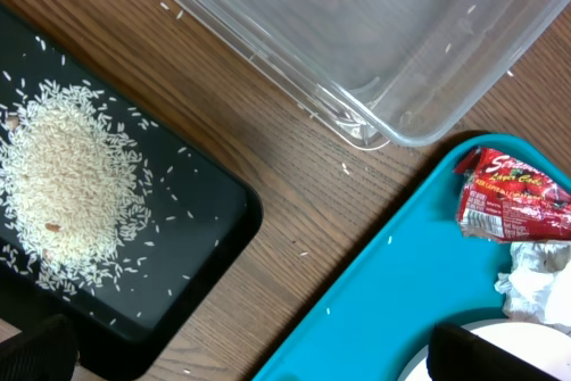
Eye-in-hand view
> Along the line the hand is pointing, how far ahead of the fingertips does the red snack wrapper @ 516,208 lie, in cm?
Close to 17.8 cm.
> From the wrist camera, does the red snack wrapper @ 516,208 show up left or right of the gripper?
Right, as far as I can tell.
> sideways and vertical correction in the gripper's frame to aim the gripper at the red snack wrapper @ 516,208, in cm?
Move 20.0 cm to the right and 5.2 cm down.
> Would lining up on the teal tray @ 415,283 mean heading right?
Yes.
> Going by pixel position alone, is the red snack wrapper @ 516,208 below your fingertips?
No.
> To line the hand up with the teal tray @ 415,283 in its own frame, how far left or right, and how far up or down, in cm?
The in-plane displacement from the gripper axis to the teal tray @ 415,283 amounts to 13.7 cm to the right and 12.4 cm down.
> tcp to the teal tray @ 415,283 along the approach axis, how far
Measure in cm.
The teal tray @ 415,283: 18.0 cm.
